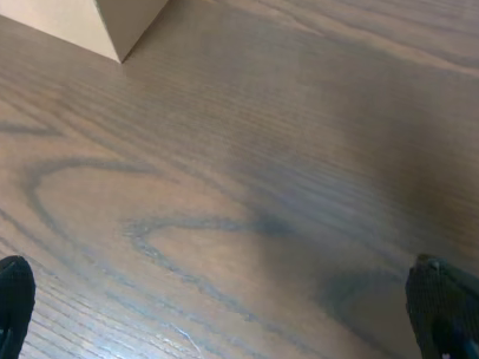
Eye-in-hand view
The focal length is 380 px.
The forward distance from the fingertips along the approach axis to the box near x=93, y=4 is 22.0 centimeters.
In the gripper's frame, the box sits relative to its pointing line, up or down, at 5.0 centimeters up.
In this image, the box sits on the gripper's left.
